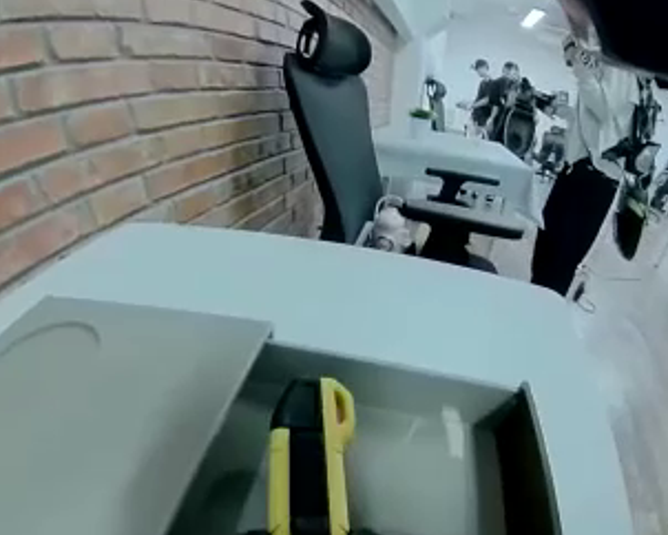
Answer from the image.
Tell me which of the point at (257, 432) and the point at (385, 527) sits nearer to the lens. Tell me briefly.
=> Looks like the point at (385, 527).
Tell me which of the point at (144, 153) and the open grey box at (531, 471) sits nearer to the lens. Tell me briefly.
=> Looks like the open grey box at (531, 471).
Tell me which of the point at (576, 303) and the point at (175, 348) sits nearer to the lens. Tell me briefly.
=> Looks like the point at (175, 348).
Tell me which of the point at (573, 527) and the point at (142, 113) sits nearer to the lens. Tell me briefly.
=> Looks like the point at (573, 527).
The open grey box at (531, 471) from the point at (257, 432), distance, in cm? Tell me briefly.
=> Looks like 13.5 cm.
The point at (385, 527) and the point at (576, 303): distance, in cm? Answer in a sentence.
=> It comes to 233.6 cm.
